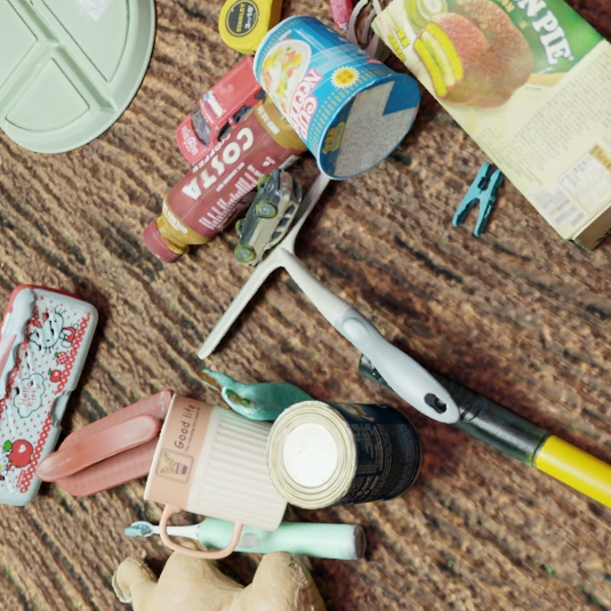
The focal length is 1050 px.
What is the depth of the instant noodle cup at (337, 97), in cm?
81.8
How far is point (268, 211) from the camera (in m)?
0.85
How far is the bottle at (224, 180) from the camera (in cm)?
90.0
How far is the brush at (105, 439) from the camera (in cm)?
91.0
